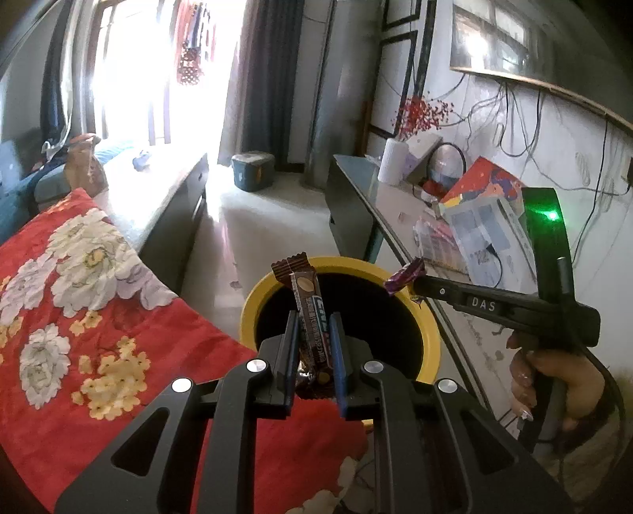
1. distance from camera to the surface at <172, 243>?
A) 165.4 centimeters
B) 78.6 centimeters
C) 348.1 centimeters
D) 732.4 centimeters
B) 78.6 centimeters
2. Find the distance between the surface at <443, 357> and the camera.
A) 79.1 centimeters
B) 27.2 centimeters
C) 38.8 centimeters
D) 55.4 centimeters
C) 38.8 centimeters
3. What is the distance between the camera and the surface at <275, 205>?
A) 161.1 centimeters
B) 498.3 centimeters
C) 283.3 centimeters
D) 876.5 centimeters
A) 161.1 centimeters
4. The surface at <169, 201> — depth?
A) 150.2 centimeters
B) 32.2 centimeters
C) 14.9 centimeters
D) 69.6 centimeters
D) 69.6 centimeters
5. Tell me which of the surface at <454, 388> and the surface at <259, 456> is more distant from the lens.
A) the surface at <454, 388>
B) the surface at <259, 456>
B) the surface at <259, 456>
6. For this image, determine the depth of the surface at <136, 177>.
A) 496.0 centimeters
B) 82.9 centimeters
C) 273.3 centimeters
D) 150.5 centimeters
B) 82.9 centimeters
